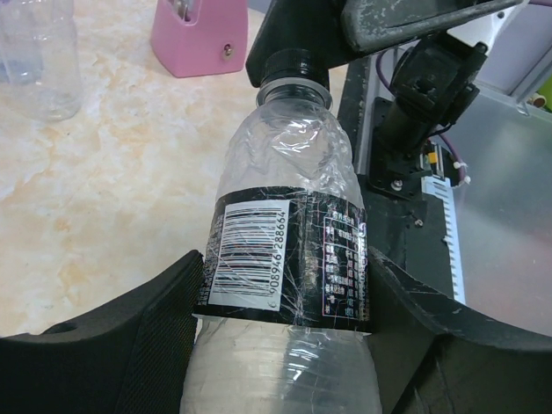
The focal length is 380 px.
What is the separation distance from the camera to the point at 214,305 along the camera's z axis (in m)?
0.110

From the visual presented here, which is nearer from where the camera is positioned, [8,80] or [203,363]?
[203,363]

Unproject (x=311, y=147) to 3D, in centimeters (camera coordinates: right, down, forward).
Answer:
(1.2, -2.0, 12.9)

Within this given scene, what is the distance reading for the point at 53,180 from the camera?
0.341 m

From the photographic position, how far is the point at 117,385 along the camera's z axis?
6.7 cm

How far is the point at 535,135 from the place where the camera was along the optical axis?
2.141 feet

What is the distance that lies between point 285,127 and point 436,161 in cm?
44.2

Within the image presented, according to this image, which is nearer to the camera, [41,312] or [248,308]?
[248,308]

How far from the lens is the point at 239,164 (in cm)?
13.2

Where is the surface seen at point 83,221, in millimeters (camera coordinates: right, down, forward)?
(-164, 12, 326)

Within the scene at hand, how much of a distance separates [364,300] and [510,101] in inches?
29.89

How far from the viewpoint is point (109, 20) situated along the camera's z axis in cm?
52.2

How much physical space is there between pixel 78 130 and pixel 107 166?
0.184 ft

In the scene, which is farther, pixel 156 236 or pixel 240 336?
pixel 156 236

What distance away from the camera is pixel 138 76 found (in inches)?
18.27

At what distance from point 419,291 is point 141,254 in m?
0.267

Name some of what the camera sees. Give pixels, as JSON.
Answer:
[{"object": "clear bottle", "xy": [286, 251]}]

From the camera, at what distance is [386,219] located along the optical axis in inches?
16.61
